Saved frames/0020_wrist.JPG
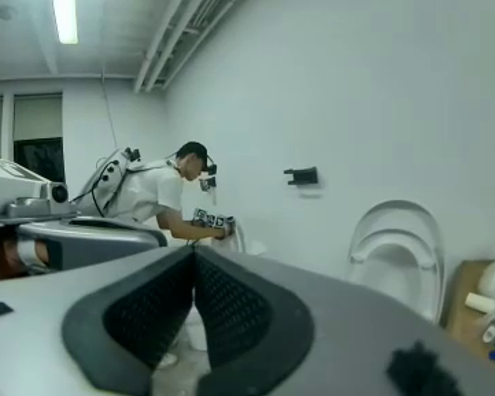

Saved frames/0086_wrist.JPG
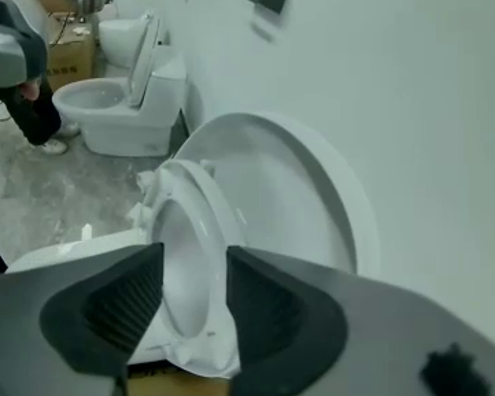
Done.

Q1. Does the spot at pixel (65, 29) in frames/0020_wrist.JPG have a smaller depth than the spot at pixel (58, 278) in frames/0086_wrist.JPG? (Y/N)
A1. N.

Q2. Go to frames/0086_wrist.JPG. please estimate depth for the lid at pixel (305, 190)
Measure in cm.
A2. 21cm.

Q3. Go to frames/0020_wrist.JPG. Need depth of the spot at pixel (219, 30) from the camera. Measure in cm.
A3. 142cm.

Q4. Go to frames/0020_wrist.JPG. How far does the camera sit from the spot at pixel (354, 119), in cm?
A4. 94cm.

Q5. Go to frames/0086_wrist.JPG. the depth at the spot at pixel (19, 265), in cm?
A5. 38cm.

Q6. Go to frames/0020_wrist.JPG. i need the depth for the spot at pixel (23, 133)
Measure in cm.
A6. 152cm.

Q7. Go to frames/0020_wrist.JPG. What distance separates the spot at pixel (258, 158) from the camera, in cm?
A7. 149cm.

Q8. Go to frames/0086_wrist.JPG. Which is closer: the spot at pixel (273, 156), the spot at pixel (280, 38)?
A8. The spot at pixel (273, 156).

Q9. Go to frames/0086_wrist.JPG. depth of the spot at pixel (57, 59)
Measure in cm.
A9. 85cm.

